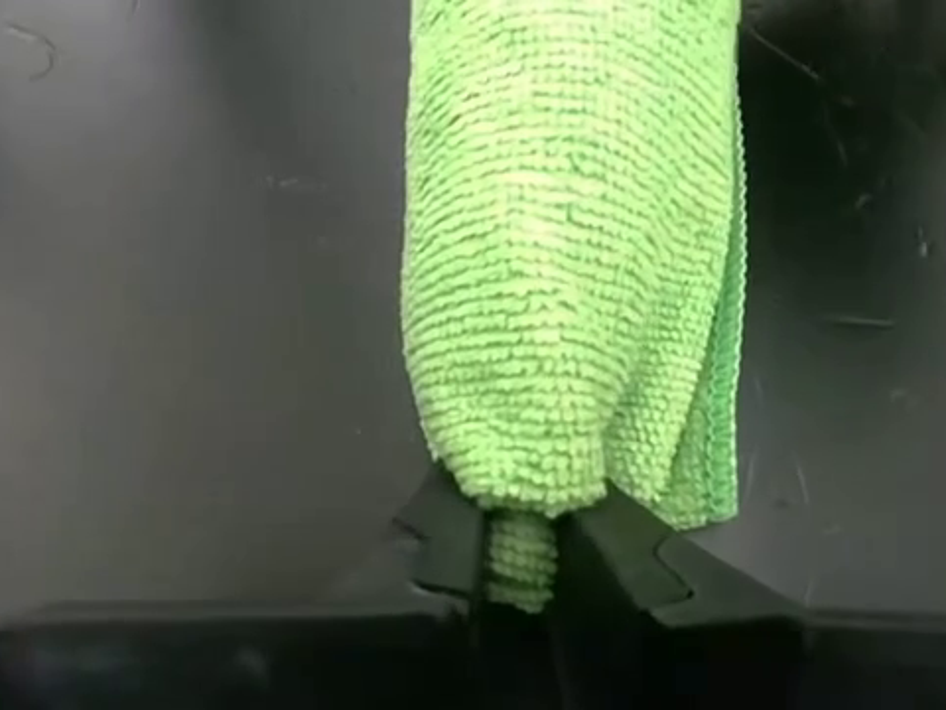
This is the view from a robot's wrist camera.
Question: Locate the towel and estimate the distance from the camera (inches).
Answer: column 584, row 257, 4in

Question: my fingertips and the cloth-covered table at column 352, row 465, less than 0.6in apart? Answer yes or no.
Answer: Cloth-covered table not found

